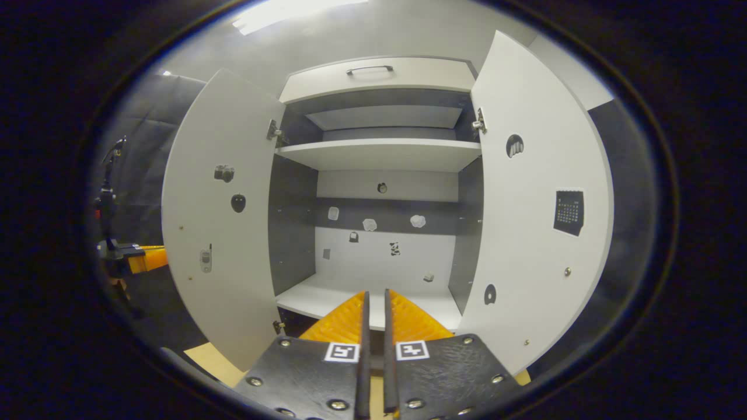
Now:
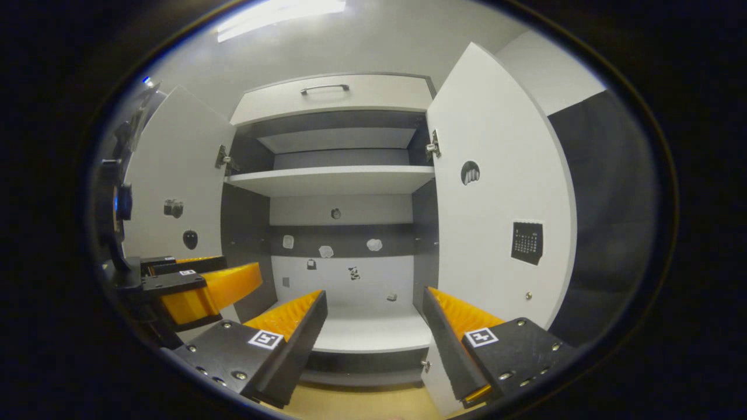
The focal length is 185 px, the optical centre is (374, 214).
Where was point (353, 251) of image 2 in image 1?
[396, 226]
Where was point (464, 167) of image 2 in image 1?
[509, 140]
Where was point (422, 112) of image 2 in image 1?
[466, 92]
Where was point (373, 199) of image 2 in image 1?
[420, 176]
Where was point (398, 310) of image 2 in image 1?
[433, 291]
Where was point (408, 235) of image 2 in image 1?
[453, 214]
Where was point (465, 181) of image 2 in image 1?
[510, 153]
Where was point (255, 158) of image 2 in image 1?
[305, 133]
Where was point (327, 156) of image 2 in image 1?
[375, 133]
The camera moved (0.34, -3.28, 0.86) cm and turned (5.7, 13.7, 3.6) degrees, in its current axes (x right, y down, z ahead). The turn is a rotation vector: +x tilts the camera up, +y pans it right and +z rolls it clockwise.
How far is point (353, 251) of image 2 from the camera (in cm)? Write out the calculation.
Match in image 1: (396, 226)
Lens distortion: small
Without the rotation = (396, 226) rotated by (-5.7, -13.7, -3.6) degrees = (353, 245)
Disparity in y = 245 - 251 = -6 px, too small to triangulate
Depth ≈ 66.8 cm
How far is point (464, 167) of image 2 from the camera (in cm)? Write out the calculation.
Match in image 1: (509, 140)
Lens distortion: too large to triangulate
Depth ≈ 25.7 cm
